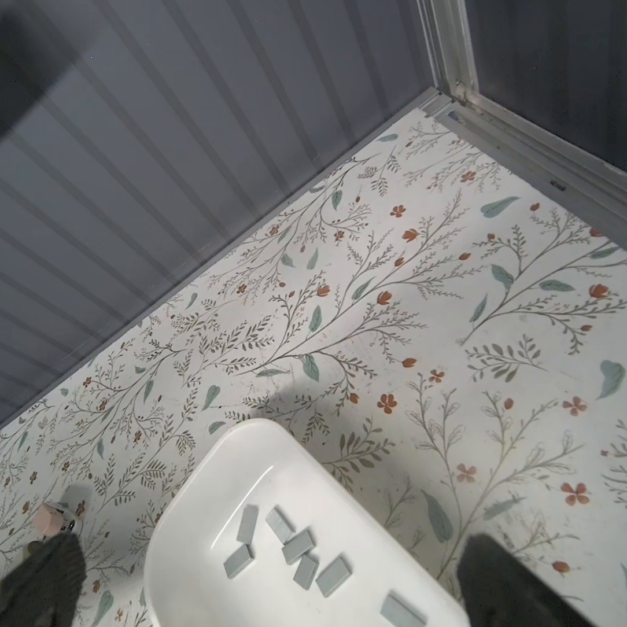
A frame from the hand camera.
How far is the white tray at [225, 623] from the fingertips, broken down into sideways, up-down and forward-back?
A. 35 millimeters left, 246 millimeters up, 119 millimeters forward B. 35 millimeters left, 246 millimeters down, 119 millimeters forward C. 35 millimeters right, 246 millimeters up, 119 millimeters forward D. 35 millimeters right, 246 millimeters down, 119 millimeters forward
B
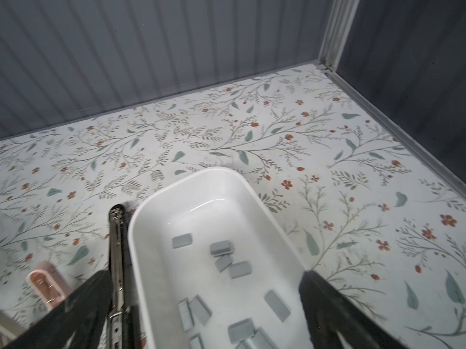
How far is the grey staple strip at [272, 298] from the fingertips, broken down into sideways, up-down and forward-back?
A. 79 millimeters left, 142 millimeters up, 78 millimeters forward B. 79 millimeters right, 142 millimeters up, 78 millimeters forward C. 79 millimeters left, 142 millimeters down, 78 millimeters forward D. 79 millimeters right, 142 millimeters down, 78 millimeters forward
D
